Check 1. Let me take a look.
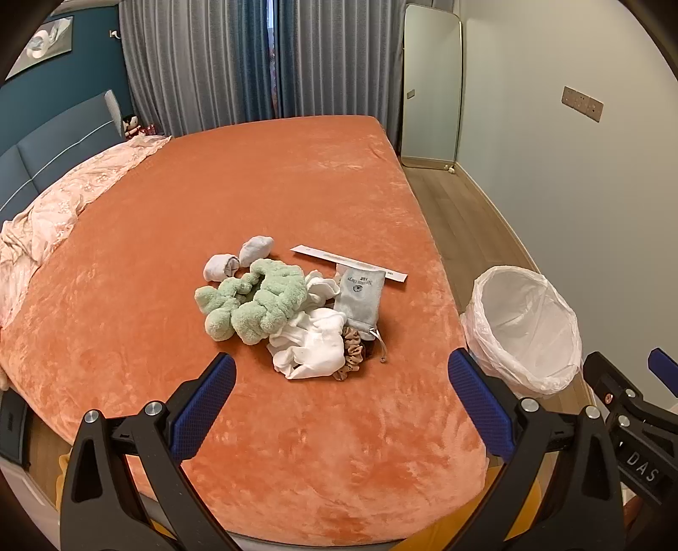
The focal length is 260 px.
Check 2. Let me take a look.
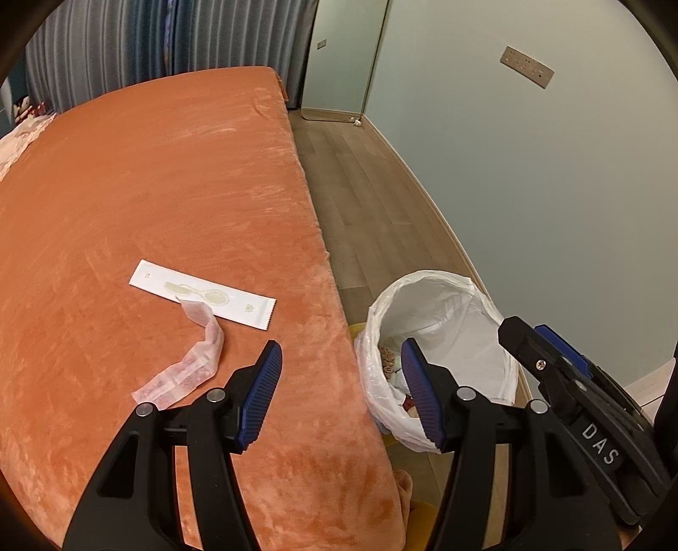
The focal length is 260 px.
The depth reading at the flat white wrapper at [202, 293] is 1 foot.
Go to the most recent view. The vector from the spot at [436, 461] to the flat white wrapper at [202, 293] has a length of 3 feet.
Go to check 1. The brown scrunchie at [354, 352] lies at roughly 1 foot from the camera.
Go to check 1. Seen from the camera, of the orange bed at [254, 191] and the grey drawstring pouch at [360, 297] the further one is the orange bed.
